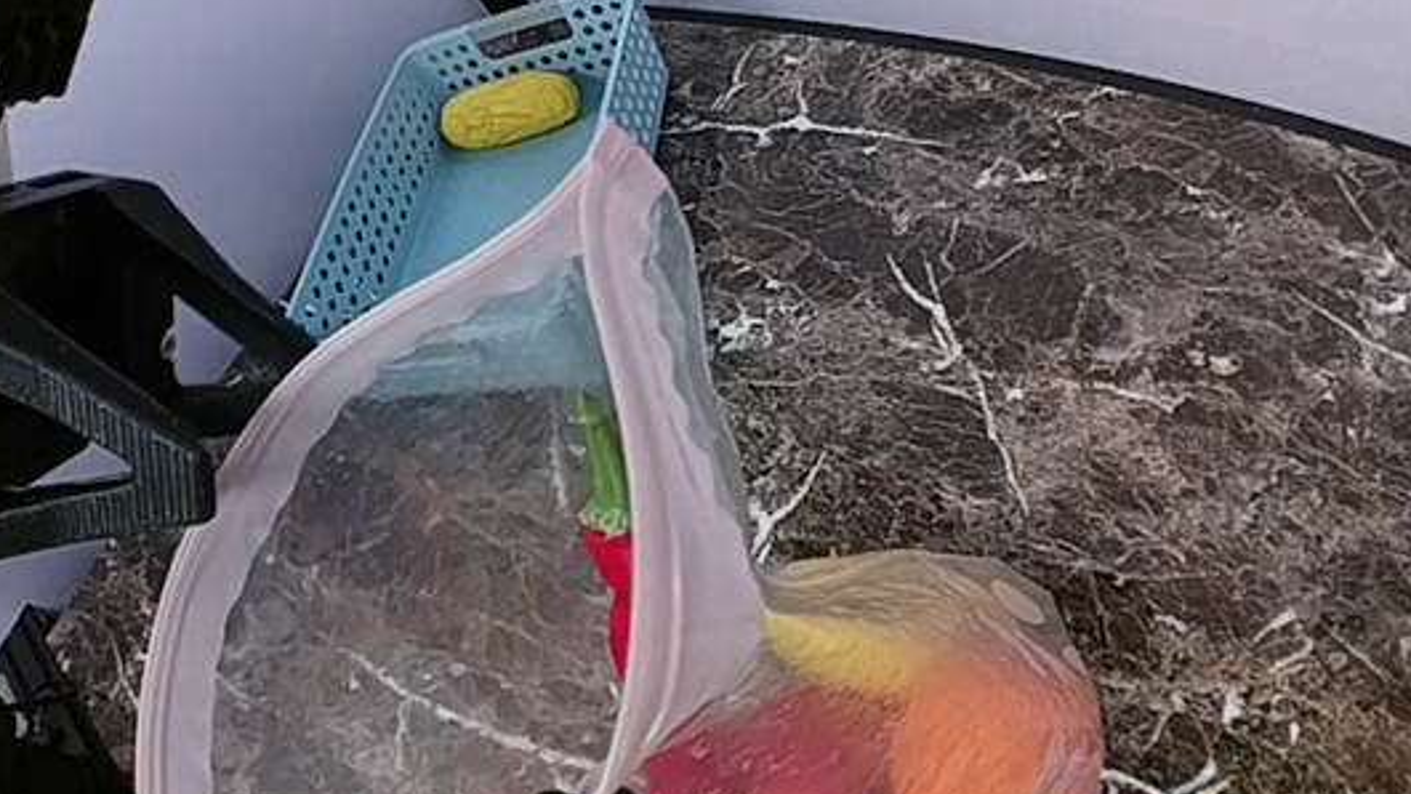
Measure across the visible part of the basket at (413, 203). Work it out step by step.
Physical span ≈ 26.1 cm
Edge pixels: (325, 216), (651, 29)
Span in pixels = √((651 − 325)² + (216 − 29)²) = 376 px
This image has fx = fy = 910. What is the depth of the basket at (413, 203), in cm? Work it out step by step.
Distance = focal length × physical span ÷ span in pixels = 910 × 26.1 ÷ 376 = 63.2 cm
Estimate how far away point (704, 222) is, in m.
0.564
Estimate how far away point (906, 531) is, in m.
0.402
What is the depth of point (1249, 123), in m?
0.417
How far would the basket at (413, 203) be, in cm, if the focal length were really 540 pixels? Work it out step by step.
Distance = focal length × physical span ÷ span in pixels = 540 × 26.1 ÷ 376 = 37.5 cm
